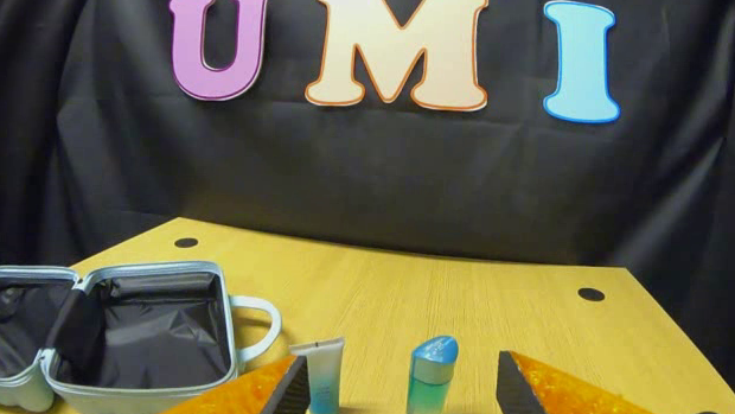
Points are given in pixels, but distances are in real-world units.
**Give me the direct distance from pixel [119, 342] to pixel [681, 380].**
79.5 centimeters

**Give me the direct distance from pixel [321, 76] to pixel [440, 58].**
24.4 centimeters

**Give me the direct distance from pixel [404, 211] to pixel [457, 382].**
43.8 centimeters

